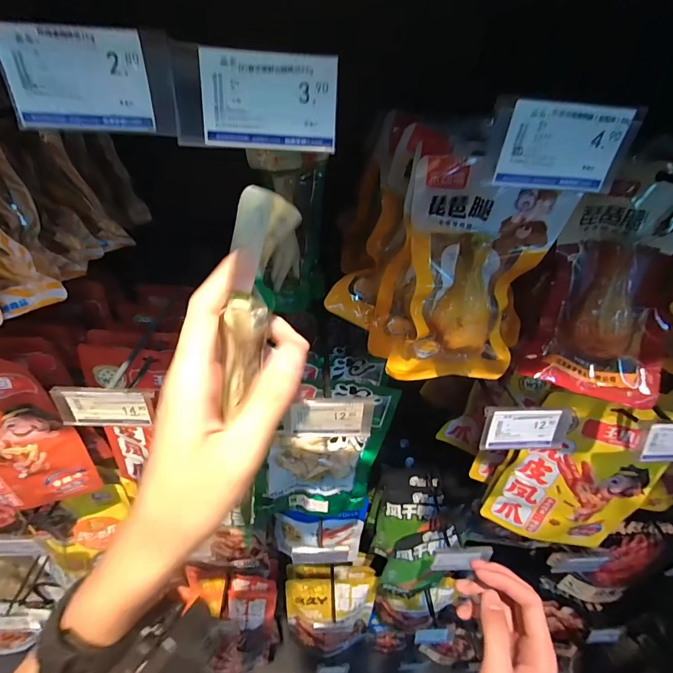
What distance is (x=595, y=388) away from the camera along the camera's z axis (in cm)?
34.8

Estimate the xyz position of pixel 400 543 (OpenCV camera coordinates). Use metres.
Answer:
(0.108, 0.347, 0.620)

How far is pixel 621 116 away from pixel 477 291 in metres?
0.135

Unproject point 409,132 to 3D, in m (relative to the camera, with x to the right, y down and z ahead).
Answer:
(0.060, -0.167, 0.302)

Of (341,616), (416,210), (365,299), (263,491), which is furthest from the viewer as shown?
(341,616)

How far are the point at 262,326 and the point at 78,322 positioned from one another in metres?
0.451

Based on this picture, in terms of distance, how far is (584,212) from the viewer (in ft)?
1.007

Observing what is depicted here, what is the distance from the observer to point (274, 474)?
49.5cm

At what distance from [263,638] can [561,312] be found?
0.934 m

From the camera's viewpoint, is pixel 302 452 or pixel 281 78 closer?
pixel 281 78

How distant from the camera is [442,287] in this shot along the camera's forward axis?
1.004 feet

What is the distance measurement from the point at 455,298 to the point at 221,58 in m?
0.222

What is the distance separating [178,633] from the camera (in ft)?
0.724

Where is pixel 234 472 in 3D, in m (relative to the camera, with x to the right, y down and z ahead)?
(-0.050, 0.067, 0.183)

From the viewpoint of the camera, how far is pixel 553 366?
0.359 m

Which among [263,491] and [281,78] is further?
[263,491]

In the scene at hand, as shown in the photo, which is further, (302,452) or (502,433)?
(302,452)

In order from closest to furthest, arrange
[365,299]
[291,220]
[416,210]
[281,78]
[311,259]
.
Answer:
[281,78]
[291,220]
[416,210]
[365,299]
[311,259]

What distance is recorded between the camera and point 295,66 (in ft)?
0.585

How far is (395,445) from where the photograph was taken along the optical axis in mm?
773

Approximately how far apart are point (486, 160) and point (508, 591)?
0.362 m

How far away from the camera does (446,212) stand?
280mm

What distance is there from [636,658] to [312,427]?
44.92 inches
